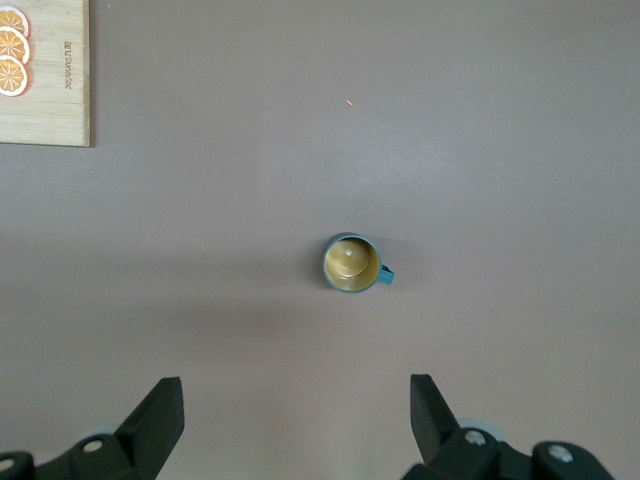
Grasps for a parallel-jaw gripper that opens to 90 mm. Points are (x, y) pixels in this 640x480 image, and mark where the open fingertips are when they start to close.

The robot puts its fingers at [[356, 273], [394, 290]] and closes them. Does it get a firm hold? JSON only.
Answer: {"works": true}

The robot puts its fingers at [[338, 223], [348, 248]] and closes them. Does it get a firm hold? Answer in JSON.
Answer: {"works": true}

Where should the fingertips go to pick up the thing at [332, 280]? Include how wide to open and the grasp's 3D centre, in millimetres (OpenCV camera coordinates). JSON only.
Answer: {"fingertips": [[360, 265], [374, 297]], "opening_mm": 54, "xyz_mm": [69, 61, 590]}

